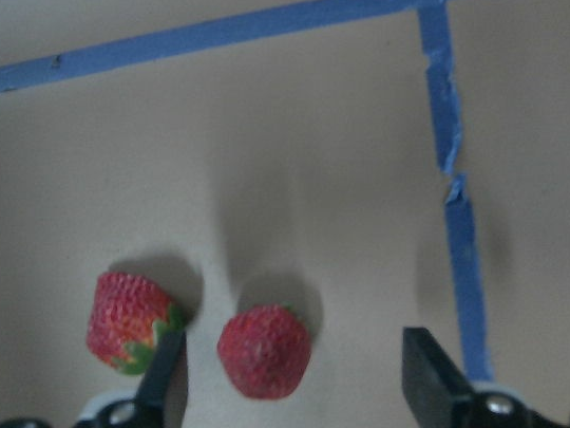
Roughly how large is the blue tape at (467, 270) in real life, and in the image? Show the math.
True span ≈ 7.1 cm
Edges: (454, 178), (480, 379)
Apparent span = √((480 − 454)² + (379 − 178)²) = 203 px
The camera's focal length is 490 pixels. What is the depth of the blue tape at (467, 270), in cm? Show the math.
Distance from the camera = focal length × true span / apparent span = 490 × 7.1 / 203 = 17.1 cm
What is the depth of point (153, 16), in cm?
18.1
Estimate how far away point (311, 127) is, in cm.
17.5
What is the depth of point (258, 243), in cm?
18.0
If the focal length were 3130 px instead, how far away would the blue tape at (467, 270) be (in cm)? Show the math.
Distance from the camera = focal length × true span / apparent span = 3130 × 7.1 / 203 = 109.5 cm
